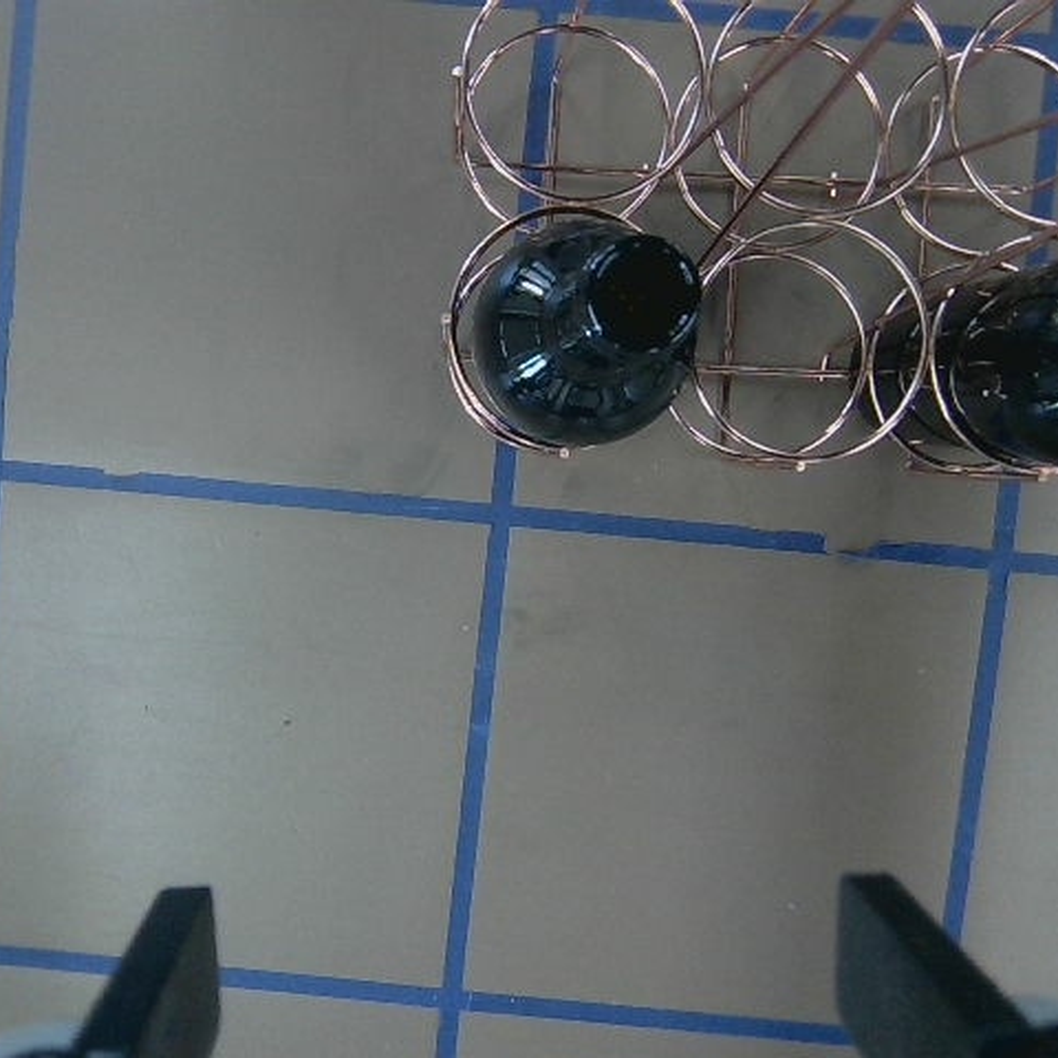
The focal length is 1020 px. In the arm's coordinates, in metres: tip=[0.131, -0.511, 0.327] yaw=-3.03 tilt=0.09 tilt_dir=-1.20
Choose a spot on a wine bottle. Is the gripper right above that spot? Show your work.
Wine bottle: pixel (587, 309)
Spot straight below the gripper: (488, 646)
Offset right in the image ~ 0.020 m
Offset up in the image ~ 0.107 m
Image right, in the arm's axes = (cos(yaw), sin(yaw)) = (cos(-3.03), sin(-3.03)) = (-0.994, -0.111)
Image up, in the arm's axes = (-sin(yaw), cos(yaw)) = (0.111, -0.994)
Move = offset right * image right + offset up * image up = 0.020 * (-0.994, -0.111) + 0.107 * (0.111, -0.994) = (-0.008, -0.109) m
New position = tip + move = (0.131, -0.511) + (-0.008, -0.109) = (0.123, -0.620) m
Distance to move = sqrt((-0.008)**2 + (-0.109)**2) = 0.109 m
Lined up (within 0.02 m)? 0.109 >= 0.02, so no
